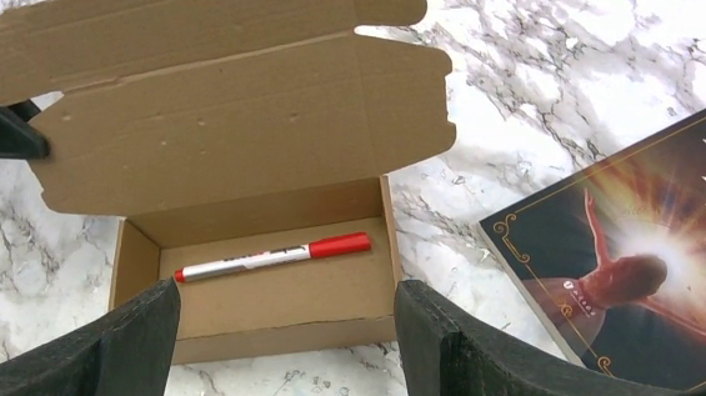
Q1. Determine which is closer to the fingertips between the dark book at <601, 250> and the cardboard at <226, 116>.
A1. Go with the cardboard.

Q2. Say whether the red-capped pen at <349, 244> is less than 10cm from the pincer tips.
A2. nope

